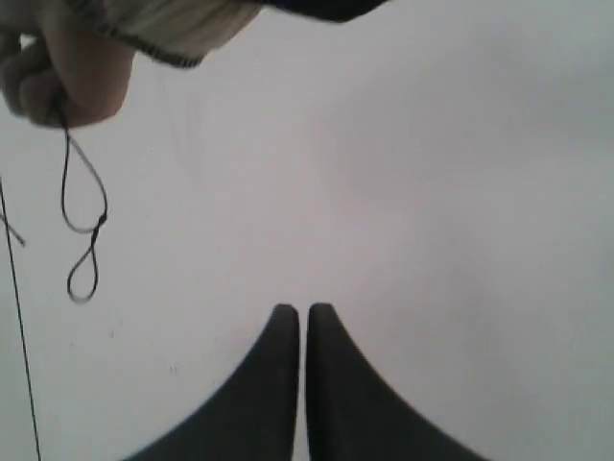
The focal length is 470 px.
shallower of the spot at pixel (201,255) and the spot at pixel (514,30) = the spot at pixel (514,30)
the spot at pixel (516,41) distance from lens = 63.2 centimetres
distance from the spot at pixel (514,30) to the spot at pixel (591,344) = 41.8 centimetres
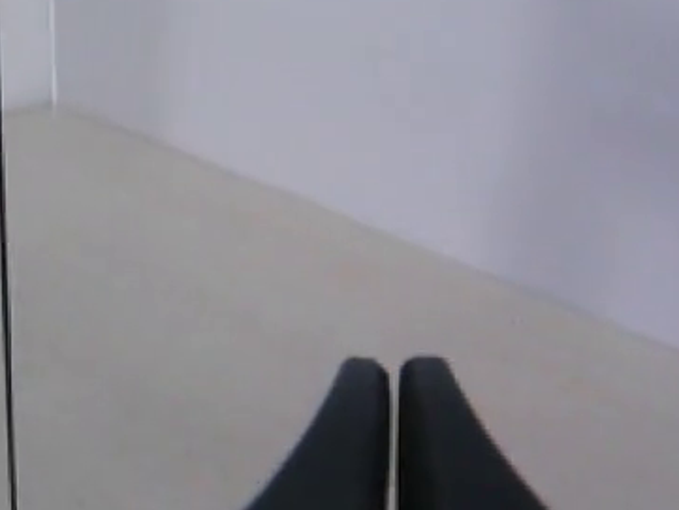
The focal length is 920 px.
shallower of the spot at pixel (245,300) and the spot at pixel (153,452) = the spot at pixel (153,452)
the spot at pixel (471,49) distance from lens = 70.0 centimetres
distance from the spot at pixel (471,49) to the spot at pixel (113,364) = 34.5 centimetres
